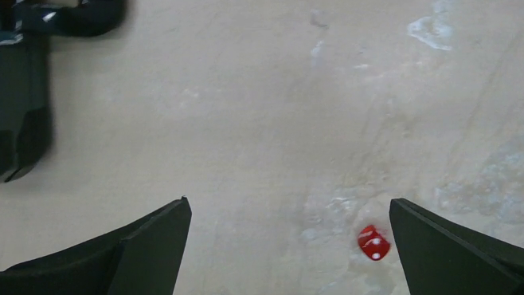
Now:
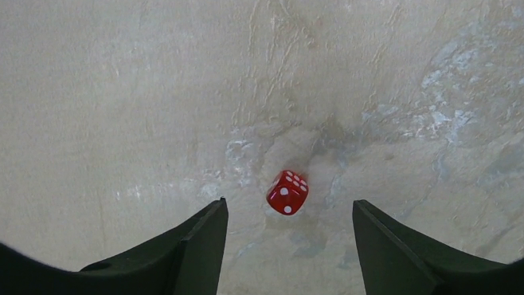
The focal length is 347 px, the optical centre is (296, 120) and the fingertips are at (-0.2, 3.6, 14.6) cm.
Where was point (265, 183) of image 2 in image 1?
[354, 233]
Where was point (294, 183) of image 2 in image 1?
[382, 236]
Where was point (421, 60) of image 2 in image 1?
[483, 156]
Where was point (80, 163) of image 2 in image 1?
[209, 200]
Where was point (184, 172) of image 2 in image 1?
[291, 217]
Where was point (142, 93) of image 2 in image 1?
[272, 153]
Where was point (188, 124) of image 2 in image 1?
[303, 180]
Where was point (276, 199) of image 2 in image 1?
[369, 247]
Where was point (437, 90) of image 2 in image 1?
[492, 178]
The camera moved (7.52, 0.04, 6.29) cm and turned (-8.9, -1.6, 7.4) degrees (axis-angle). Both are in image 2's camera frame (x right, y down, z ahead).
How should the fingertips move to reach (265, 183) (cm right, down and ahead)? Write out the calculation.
Match in image 1: (354, 233)
Lens distortion: small
With the camera's turn undone = (354, 233) rotated by (8.9, 1.6, -7.4) degrees = (372, 168)
Disparity in x = 372 - 265 = 107 px
Pixels from centre = 372 - 296 = 76 px
Depth = (focal length * move right - pixels from centre * move ahead) / disparity = (347 * 7.52 - 76 * 6.29) / 107 = (2609.44 - 478.04) / 107 = 2131.4 / 107 = 19.9 cm
Right of the camera = (x - centre x) * depth / focal length = (265 - 296) * 19.9 / 347 = -1.8 cm
Down from the camera = (y - centre y) * depth / focal length = (183 - 120) * 19.9 / 347 = 3.6 cm
From the fingertips = (right, down, depth) - fingertips = (-1.8, 3.6, 19.9) - (-0.2, 3.6, 14.6) = (-1.6, 0.0, 5.3) cm
Between the fingers? no
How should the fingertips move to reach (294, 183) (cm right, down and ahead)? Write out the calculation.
Match in image 1: (382, 236)
Lens distortion: small
With the camera's turn undone = (382, 236) rotated by (8.9, 1.6, -7.4) degrees = (400, 167)
Disparity in x = 400 - 294 = 106 px
Pixels from centre = 400 - 296 = 104 px
Depth = (focal length * move right - pixels from centre * move ahead) / disparity = (347 * 7.52 - 104 * 6.29) / 106 = (2609.44 - 654.16) / 106 = 1955.28 / 106 = 18.4 cm
Right of the camera = (x - centre x) * depth / focal length = (294 - 296) * 18.4 / 347 = -0.1 cm
Down from the camera = (y - centre y) * depth / focal length = (183 - 120) * 18.4 / 347 = 3.3 cm
From the fingertips = (right, down, depth) - fingertips = (-0.1, 3.3, 18.4) - (-0.2, 3.6, 14.6) = (0.1, -0.3, 3.8) cm
Between the fingers? no
